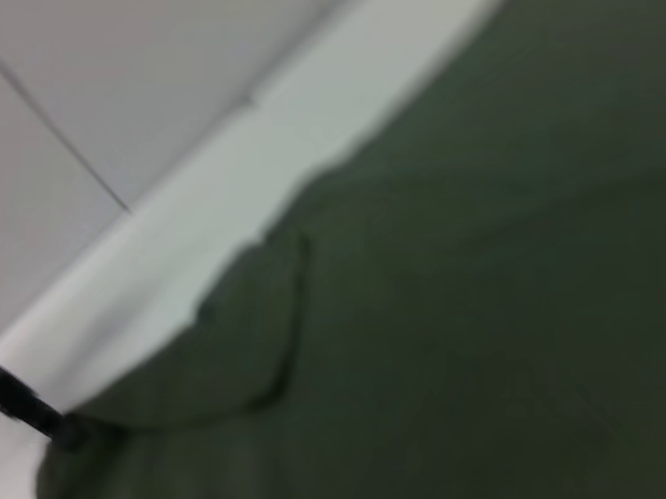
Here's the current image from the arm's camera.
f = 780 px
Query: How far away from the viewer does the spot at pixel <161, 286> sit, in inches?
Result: 29.4 inches
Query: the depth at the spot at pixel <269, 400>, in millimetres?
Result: 520 millimetres
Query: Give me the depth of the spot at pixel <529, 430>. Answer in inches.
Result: 15.2 inches
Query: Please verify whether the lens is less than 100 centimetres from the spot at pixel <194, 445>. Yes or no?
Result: yes
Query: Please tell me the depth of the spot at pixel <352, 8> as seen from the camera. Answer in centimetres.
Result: 107.4 centimetres
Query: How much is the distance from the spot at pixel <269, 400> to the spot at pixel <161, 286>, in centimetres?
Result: 26.5 centimetres
